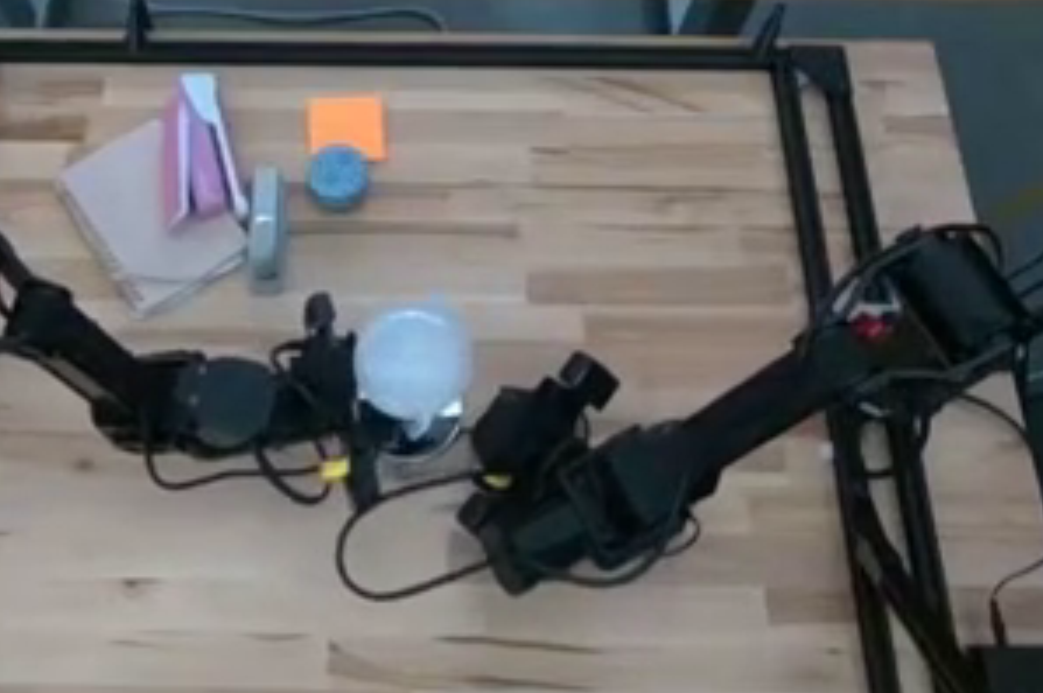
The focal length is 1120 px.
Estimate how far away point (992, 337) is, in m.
0.672
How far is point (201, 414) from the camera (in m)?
0.829
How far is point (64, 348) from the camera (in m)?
0.767
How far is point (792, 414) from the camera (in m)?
0.710
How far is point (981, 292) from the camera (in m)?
0.672
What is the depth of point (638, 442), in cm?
80.2
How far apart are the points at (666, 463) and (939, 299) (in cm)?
21.4
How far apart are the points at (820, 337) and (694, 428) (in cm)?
11.9
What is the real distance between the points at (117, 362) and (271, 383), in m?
0.138
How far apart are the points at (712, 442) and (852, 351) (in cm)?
11.9
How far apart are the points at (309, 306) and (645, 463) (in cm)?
31.5
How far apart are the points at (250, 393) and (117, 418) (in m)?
0.118
